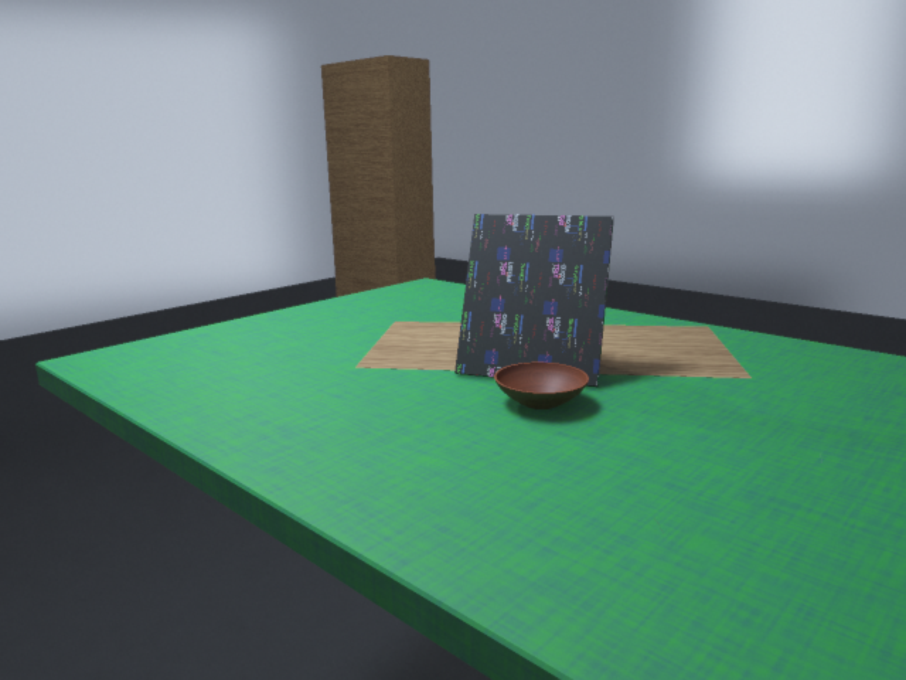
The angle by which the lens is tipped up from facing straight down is 74 deg.
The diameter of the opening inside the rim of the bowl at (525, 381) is 8cm.
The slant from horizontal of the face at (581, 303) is 64 deg.
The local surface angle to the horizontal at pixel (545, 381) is 39 deg.
